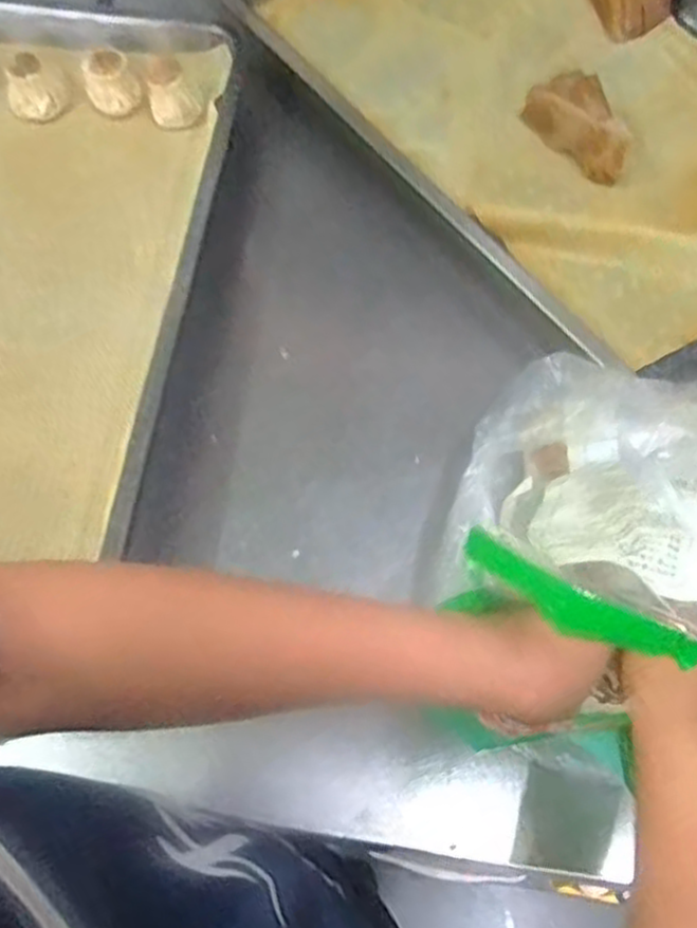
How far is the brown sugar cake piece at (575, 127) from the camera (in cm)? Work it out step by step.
Opposite edges: (533, 86), (621, 177)
Real span ≈ 11.0 cm
Span in the image = √((621 - 533)² + (177 - 86)²) = 127 px
Focal length ≈ 820 px
Depth = focal length · real span / span in the image = 820 · 11.0 / 127 = 71.0 cm
